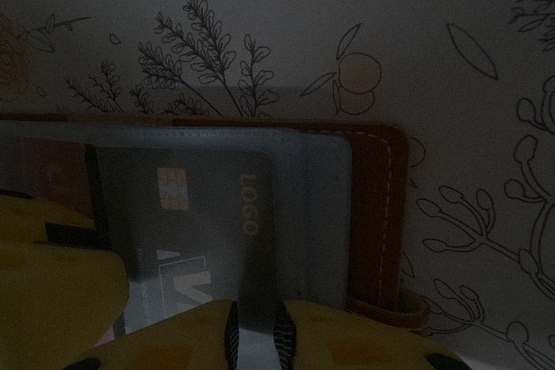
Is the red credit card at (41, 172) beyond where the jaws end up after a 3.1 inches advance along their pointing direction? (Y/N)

N

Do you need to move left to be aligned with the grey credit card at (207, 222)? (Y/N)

Y

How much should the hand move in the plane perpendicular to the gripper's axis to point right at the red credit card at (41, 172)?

Left: 2.8 inches and up: 0.9 inches

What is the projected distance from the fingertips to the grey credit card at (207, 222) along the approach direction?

0.3 inches

